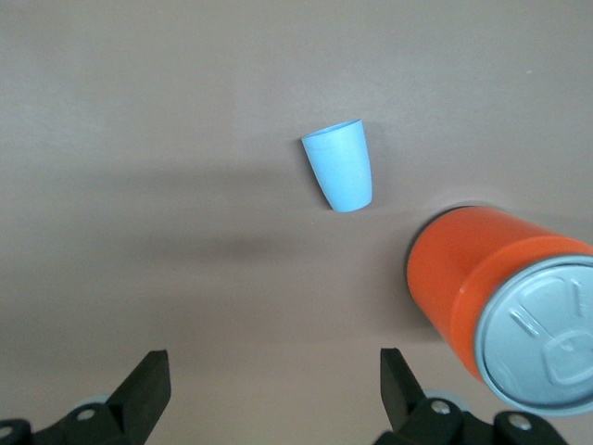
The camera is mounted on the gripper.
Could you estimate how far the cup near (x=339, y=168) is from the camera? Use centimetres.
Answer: 43.4
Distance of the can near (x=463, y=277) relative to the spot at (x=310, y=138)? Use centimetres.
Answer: 23.2
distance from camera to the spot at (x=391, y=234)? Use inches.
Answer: 20.5
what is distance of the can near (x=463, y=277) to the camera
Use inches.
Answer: 14.3
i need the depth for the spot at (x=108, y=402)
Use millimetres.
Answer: 117
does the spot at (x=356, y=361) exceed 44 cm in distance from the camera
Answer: Yes
